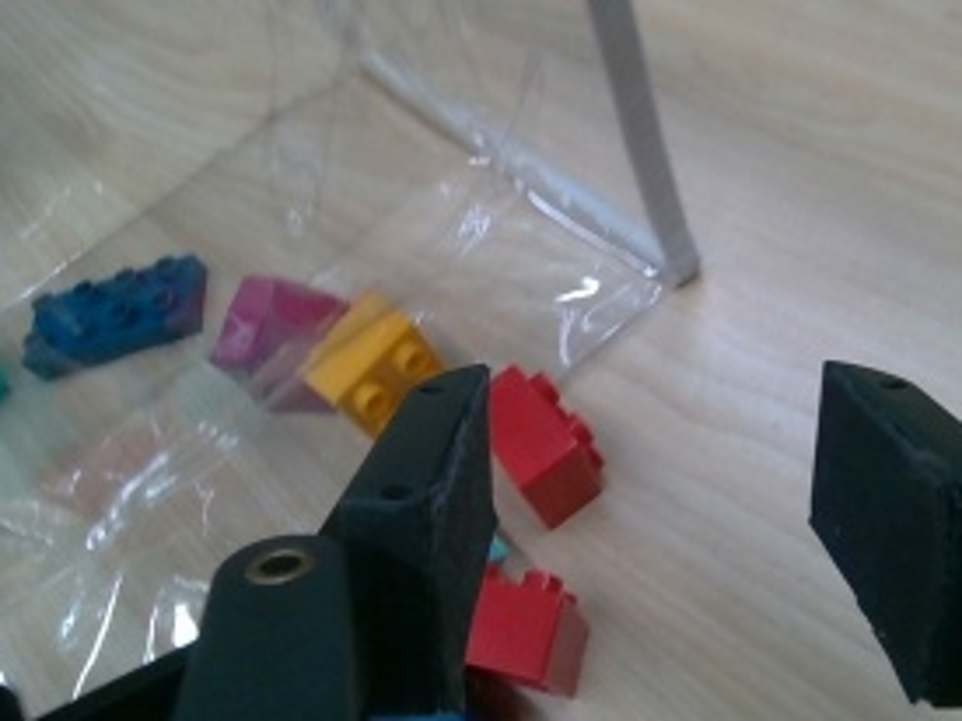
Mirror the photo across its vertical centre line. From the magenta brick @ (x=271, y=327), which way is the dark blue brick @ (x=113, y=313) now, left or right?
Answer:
right
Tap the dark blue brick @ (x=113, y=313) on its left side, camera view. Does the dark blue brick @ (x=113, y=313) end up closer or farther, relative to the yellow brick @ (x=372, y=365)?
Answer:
closer
